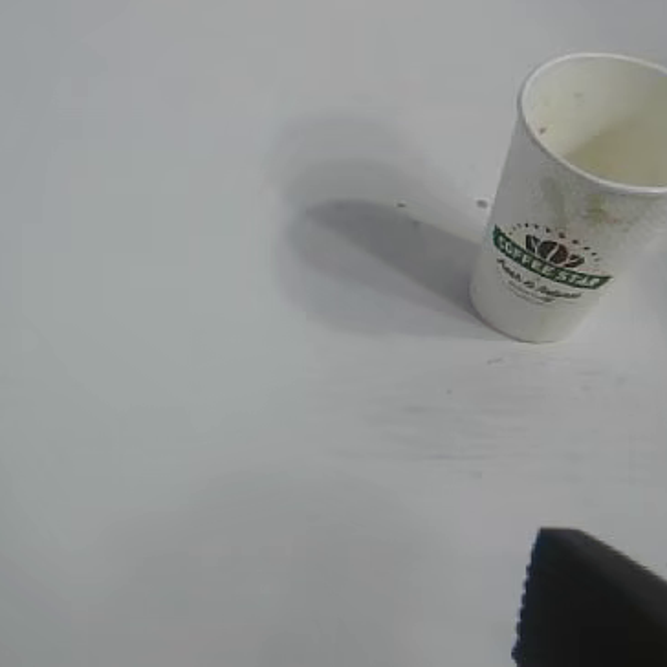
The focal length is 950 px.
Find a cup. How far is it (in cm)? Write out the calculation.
Position in the image: (618, 138)
Opposite edges: (513, 132), (643, 251)
Span in pixels = sqrt((643 - 513)**2 + (251 - 132)**2) = 176 px
True span ~ 7.5 cm
Distance = focal length * true span / span in pixels = 950 * 7.5 / 176 = 40.5 cm
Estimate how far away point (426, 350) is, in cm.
46.4
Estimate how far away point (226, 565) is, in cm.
39.1
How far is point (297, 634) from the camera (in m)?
0.38
